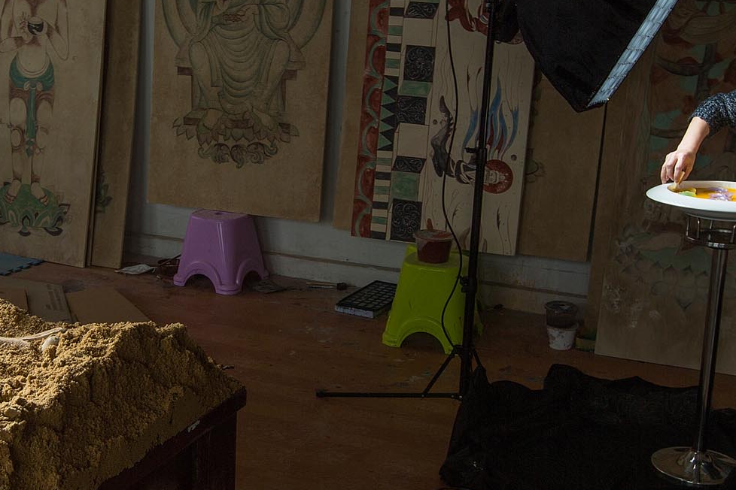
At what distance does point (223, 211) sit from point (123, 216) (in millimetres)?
528

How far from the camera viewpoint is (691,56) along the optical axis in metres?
4.41

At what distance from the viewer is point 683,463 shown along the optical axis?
365cm

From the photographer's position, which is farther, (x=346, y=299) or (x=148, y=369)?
(x=346, y=299)

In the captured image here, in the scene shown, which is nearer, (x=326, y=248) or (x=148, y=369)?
(x=148, y=369)

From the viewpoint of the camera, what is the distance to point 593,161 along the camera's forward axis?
4703 mm

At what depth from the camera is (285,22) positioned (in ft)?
16.6

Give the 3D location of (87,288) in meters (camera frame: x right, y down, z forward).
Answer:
(-1.27, 0.20, 5.08)

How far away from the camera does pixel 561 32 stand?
370 cm

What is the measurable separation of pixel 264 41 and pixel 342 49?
1.15 feet

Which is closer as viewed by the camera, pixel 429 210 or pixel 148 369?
pixel 148 369

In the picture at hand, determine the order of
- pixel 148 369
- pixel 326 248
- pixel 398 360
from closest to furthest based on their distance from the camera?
1. pixel 148 369
2. pixel 398 360
3. pixel 326 248

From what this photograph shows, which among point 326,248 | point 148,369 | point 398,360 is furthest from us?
point 326,248

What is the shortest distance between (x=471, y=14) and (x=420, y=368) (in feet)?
4.74

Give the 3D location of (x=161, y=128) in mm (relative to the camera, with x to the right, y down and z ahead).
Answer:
(-973, -551, 5337)

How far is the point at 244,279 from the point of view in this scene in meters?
5.25

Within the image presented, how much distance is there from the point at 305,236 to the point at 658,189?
2.25 metres

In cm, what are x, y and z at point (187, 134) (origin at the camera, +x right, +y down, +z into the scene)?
(-84, -51, 529)

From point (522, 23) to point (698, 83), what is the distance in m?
0.96

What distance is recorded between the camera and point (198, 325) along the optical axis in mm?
4750

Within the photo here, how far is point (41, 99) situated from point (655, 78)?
9.19 feet

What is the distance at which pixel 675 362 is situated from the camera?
14.9 ft

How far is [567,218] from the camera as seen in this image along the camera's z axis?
4.77m
